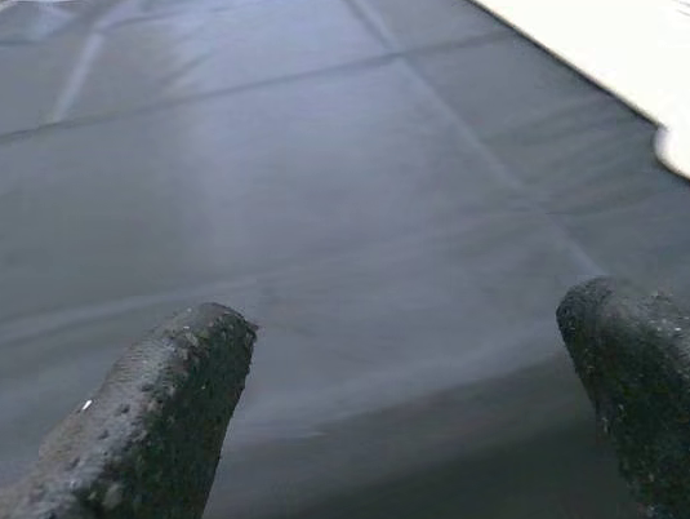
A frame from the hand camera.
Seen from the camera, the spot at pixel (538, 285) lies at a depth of 22.1 centimeters.
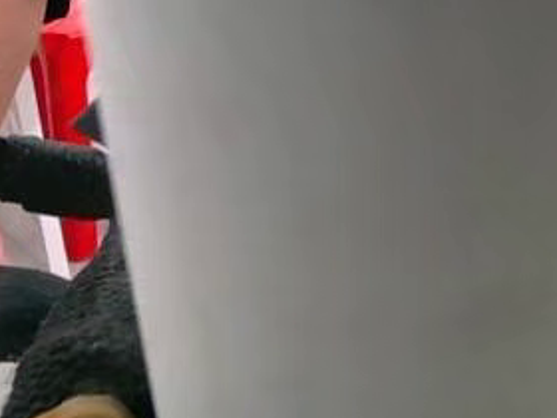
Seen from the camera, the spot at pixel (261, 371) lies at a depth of 5.8 centimeters.
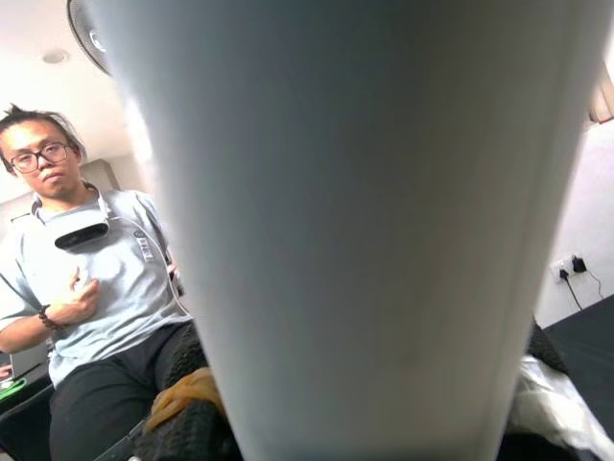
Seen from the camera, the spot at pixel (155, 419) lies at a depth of 6.6 centimeters.
